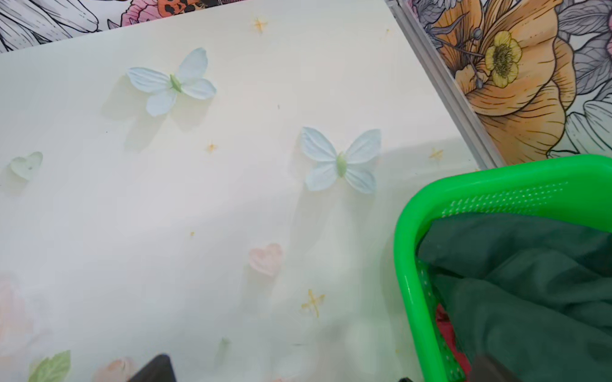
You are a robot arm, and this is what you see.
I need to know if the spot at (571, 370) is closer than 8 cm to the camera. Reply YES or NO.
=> NO
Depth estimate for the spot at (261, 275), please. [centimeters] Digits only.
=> 32.9
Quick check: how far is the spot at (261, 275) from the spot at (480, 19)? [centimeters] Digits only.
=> 42.5
